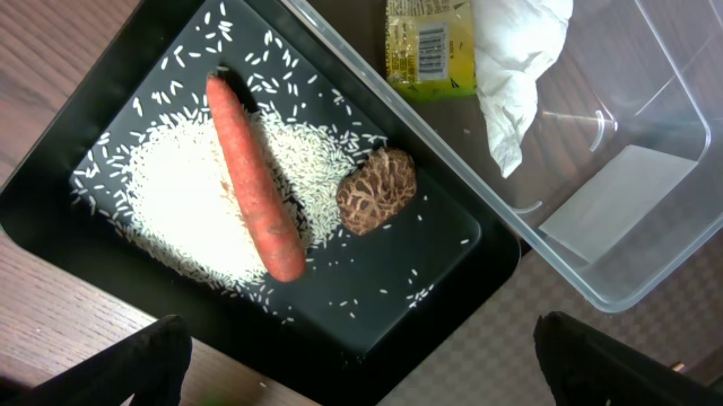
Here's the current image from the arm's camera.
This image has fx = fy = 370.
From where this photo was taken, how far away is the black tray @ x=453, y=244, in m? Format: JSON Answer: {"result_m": 0.291}
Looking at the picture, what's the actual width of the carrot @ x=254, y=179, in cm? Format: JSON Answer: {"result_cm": 2.4}
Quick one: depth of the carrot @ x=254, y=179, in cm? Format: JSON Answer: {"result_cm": 22.0}
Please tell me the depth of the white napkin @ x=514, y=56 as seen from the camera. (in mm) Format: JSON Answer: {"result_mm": 225}
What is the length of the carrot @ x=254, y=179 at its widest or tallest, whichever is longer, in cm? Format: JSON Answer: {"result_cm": 13.2}
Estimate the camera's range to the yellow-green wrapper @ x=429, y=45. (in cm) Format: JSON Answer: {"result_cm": 20.9}
